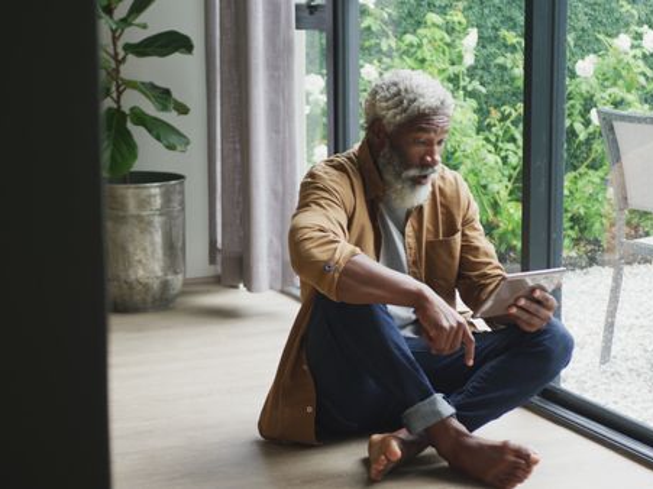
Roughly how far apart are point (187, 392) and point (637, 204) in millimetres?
1383

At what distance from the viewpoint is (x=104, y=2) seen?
4311 millimetres

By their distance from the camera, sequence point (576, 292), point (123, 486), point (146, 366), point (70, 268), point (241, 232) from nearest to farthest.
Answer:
1. point (70, 268)
2. point (123, 486)
3. point (576, 292)
4. point (146, 366)
5. point (241, 232)

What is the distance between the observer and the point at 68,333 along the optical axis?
1.98 ft

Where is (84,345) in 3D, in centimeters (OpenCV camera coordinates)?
(-13, 5, 61)

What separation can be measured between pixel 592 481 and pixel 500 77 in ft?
4.00

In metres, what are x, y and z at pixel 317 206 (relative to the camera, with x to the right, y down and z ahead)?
(-0.02, -0.09, 2.61)

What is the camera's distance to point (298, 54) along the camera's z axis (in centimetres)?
467

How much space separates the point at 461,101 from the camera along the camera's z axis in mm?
3398

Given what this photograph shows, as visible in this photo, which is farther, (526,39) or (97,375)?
(526,39)

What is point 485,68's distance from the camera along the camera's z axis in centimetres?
329

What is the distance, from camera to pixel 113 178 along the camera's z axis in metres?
4.40

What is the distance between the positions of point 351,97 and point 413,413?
2128 millimetres

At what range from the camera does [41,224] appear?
0.59 metres

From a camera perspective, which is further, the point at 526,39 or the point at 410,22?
the point at 410,22

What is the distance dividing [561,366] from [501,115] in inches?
34.2

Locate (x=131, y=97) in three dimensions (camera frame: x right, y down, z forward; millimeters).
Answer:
(-793, -597, 4697)

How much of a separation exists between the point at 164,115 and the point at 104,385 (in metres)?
4.22

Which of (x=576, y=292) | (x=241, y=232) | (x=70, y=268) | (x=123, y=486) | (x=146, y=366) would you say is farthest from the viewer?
(x=241, y=232)

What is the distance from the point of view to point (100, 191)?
606 mm

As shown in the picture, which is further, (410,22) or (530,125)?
(410,22)

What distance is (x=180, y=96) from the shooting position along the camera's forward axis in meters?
4.77

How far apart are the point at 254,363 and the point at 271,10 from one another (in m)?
1.48
